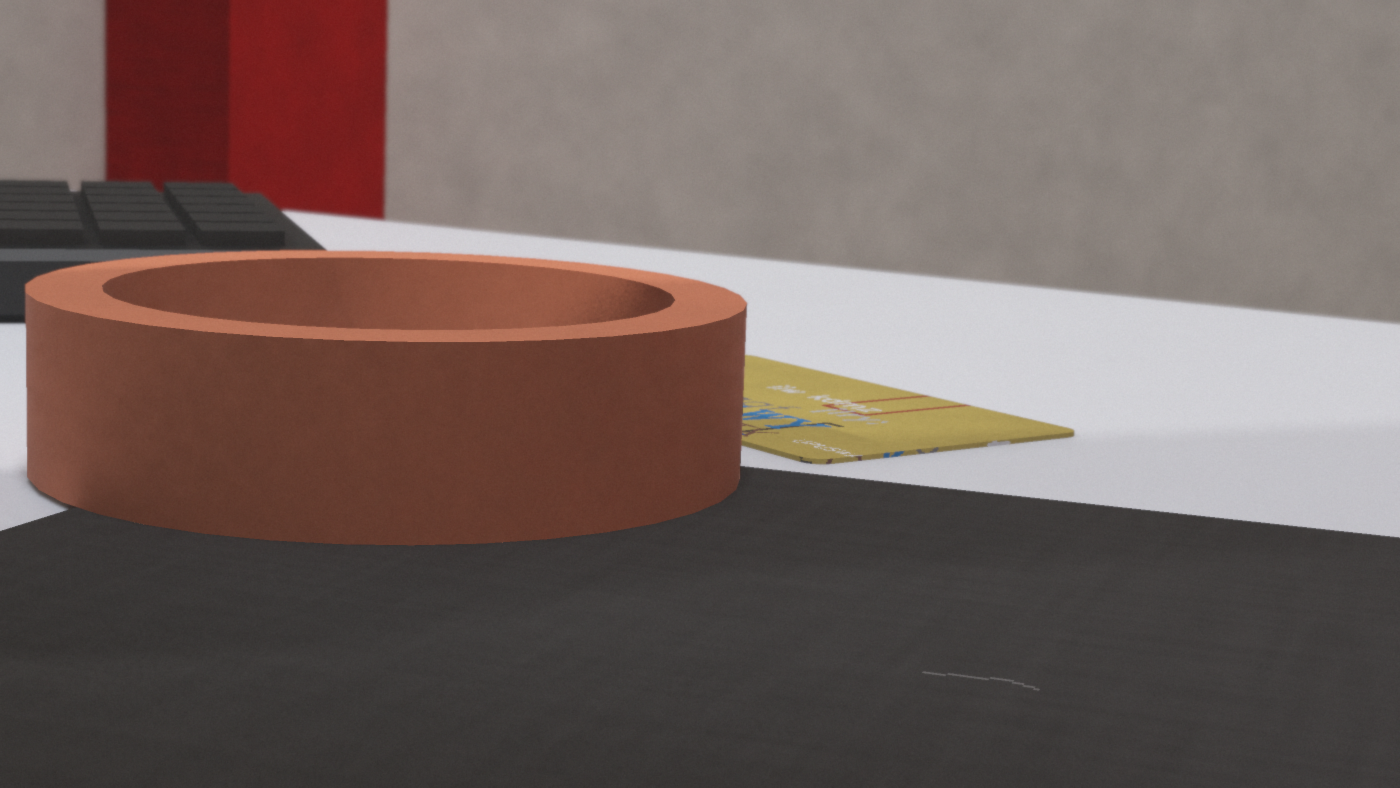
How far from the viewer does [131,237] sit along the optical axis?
46.0 centimetres

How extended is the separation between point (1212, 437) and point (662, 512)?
11.6 centimetres

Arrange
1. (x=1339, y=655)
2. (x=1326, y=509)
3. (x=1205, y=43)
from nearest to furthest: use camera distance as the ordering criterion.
(x=1339, y=655), (x=1326, y=509), (x=1205, y=43)

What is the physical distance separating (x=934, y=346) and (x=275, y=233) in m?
0.130

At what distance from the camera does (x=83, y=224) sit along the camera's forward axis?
494mm

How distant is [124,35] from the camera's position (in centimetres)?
221.9

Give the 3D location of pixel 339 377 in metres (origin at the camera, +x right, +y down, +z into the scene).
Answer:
(-0.041, -0.002, 0.276)

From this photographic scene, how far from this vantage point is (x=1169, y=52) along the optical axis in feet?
7.941

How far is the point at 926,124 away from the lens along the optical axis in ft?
7.906

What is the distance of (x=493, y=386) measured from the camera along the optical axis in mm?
280

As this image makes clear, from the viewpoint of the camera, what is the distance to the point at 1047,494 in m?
0.327

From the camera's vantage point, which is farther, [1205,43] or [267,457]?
[1205,43]

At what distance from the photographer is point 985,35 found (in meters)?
2.400

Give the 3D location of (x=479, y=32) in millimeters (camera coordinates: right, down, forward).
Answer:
(-216, -354, 2353)

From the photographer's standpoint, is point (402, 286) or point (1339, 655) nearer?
point (1339, 655)

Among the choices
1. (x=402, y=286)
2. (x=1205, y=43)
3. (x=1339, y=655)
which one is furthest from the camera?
(x=1205, y=43)

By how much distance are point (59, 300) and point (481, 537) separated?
6.4cm

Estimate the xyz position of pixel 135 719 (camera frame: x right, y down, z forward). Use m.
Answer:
(-0.050, 0.029, 0.211)

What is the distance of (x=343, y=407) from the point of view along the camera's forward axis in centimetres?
27.7

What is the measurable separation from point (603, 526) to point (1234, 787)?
10.5 cm

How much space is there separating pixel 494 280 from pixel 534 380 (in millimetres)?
79

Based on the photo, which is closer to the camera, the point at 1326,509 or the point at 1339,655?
the point at 1339,655

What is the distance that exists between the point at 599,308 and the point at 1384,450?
124 mm
